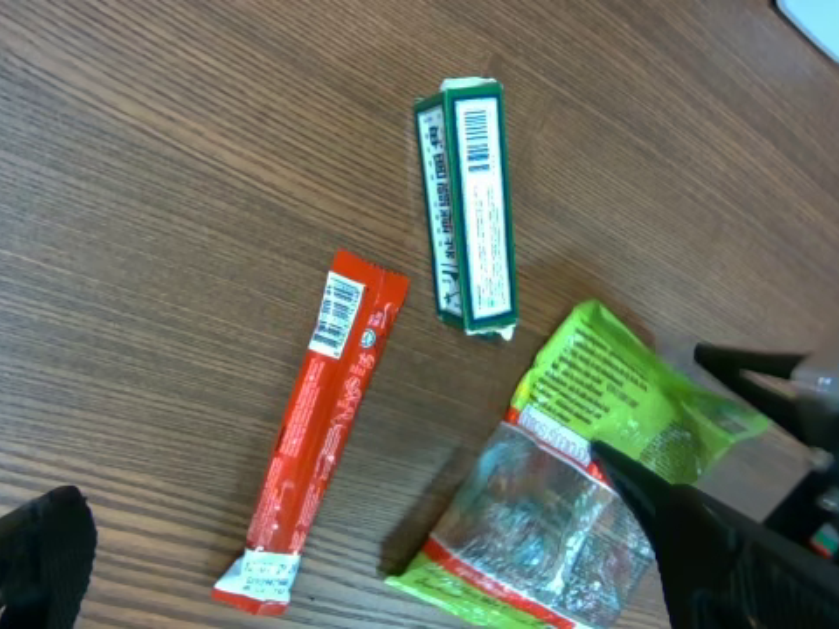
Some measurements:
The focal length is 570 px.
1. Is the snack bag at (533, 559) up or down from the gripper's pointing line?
For pointing at the snack bag at (533, 559), the required vertical shift in the gripper frame is down.
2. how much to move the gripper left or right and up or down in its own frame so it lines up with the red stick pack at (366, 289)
You'd move 0.5 centimetres to the left and 2.2 centimetres down.
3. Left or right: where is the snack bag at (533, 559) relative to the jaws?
Should be right.
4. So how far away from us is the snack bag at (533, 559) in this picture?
The depth is 27.1 centimetres.
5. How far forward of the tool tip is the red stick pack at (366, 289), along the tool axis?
The red stick pack is 14.8 centimetres ahead.
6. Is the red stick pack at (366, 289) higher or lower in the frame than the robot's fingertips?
The red stick pack at (366, 289) is higher in the frame.
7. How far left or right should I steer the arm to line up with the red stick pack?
0.5 centimetres to the left.
